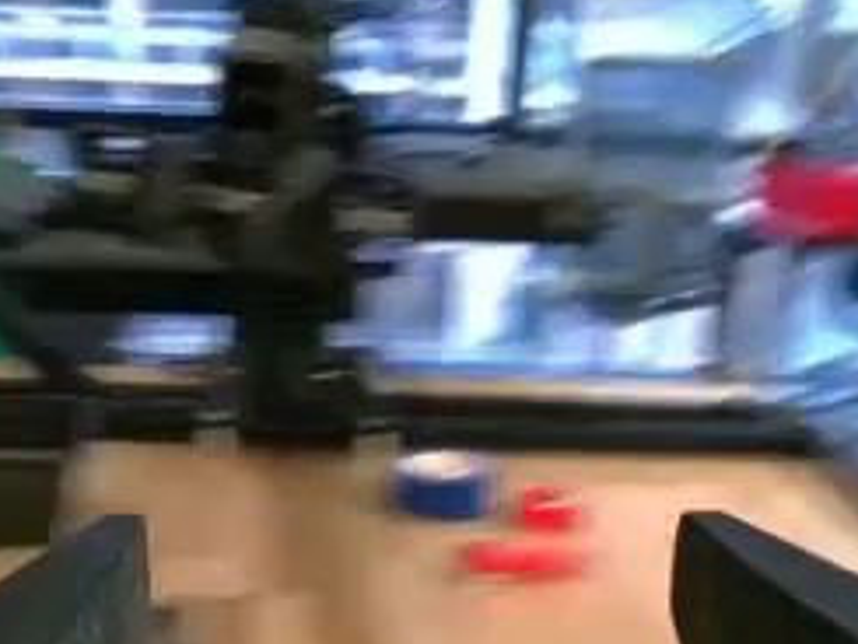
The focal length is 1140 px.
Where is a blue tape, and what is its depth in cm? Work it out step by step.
Position in the image: (436, 477)
Opposite edges: (393, 486), (488, 486)
Size in pixels = 488 - 393 = 95 px
Physical size: about 5.5 cm
Depth = focal length * physical size / size in pixels = 1140 * 5.5 / 95 = 66.0 cm
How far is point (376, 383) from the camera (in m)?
0.82
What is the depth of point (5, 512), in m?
0.60
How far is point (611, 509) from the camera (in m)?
0.70
